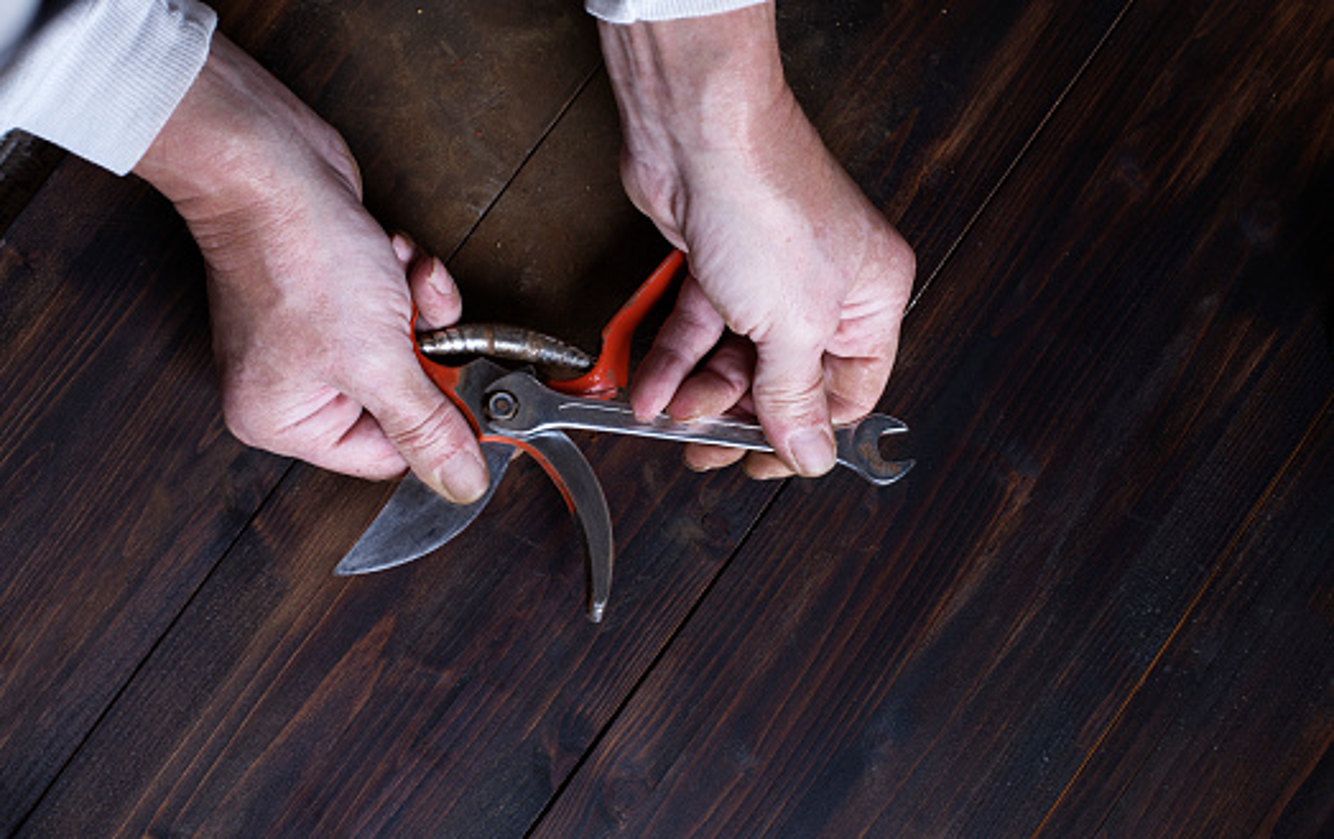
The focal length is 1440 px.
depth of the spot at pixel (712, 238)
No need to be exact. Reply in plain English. In camera coordinates, the spot at pixel (712, 238) has a depth of 44 cm.
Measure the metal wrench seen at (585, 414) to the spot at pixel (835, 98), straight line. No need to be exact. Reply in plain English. The distance of the metal wrench seen at (585, 414) from the spot at pixel (835, 98) is about 15 cm.
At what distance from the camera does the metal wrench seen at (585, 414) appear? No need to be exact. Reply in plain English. The camera is separated from the metal wrench seen at (585, 414) by 47 cm.
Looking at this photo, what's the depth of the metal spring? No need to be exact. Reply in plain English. The depth of the metal spring is 47 cm.
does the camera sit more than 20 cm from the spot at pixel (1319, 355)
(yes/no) yes
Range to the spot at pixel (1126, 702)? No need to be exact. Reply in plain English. The range from the camera to the spot at pixel (1126, 702) is 50 cm.
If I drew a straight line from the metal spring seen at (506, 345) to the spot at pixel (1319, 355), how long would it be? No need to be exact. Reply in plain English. The metal spring seen at (506, 345) and the spot at pixel (1319, 355) sit about 29 cm from each other.
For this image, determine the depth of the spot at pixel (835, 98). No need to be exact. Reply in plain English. The distance between the camera and the spot at pixel (835, 98) comes out to 50 cm.
